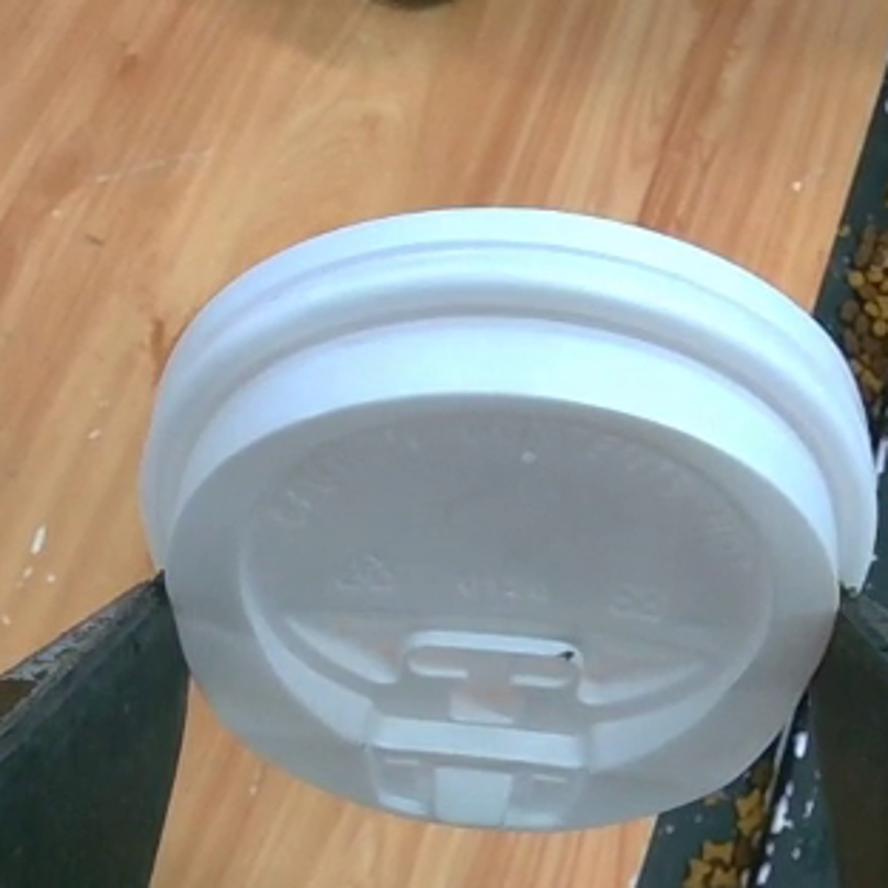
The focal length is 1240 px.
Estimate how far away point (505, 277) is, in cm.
11.4
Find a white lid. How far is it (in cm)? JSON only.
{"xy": [510, 456], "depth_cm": 11.9}
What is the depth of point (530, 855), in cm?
37.1
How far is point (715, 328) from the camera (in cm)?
11.7
